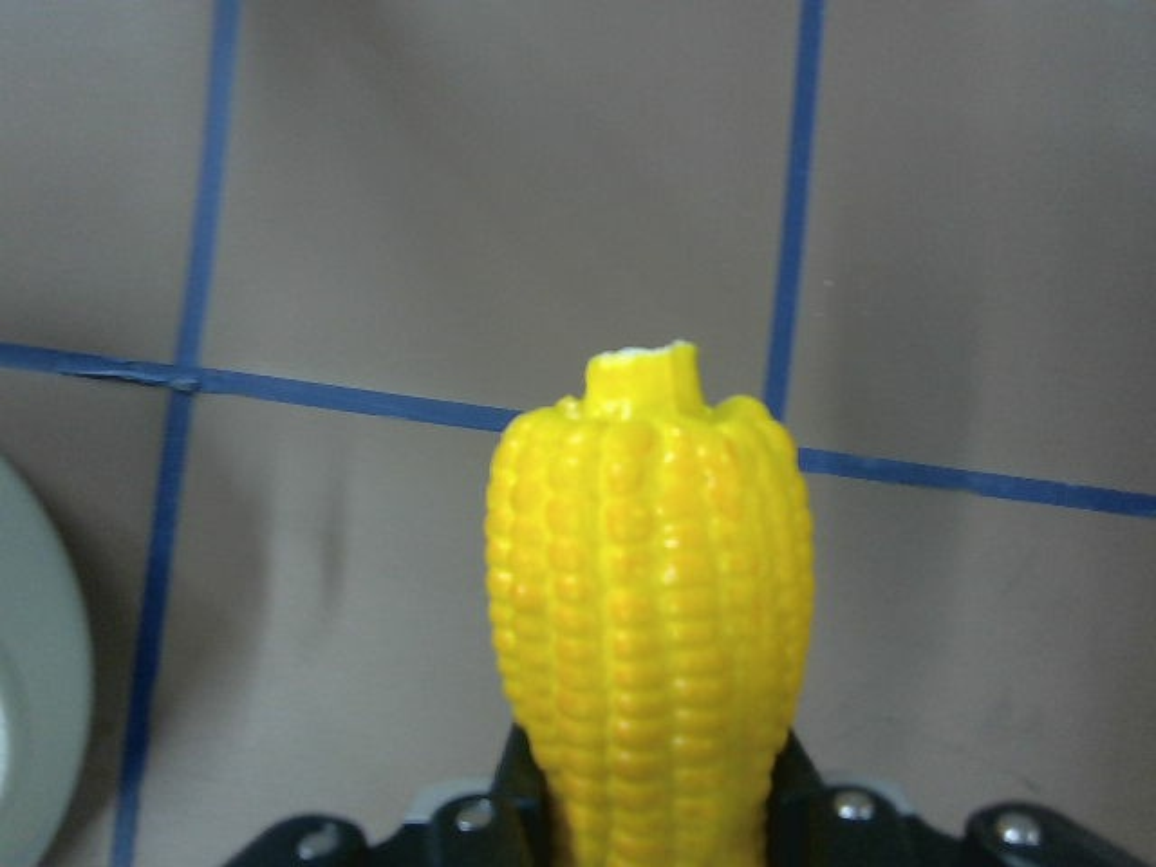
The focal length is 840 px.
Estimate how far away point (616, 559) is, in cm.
11.8
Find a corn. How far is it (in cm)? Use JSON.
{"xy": [647, 519], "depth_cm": 11.8}
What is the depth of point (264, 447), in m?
0.34
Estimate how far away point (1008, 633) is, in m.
0.35
